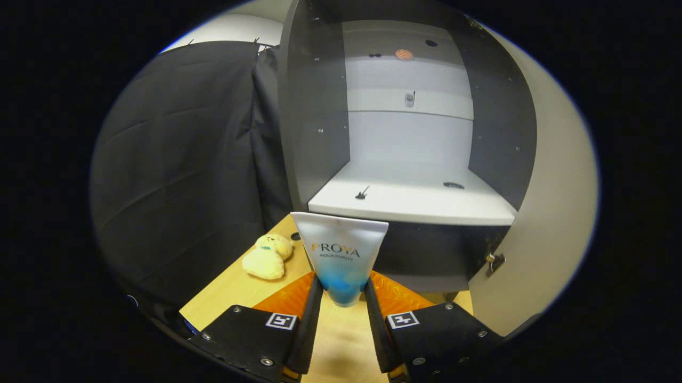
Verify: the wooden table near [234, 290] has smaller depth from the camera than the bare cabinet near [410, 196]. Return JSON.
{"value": false}
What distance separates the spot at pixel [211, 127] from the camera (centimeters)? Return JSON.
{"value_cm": 57.7}
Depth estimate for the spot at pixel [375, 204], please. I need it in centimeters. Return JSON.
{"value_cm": 24.7}
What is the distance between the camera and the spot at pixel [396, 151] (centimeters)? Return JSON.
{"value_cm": 44.6}
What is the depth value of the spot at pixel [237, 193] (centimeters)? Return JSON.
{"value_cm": 78.0}
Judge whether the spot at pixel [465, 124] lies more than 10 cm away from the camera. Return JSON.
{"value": true}
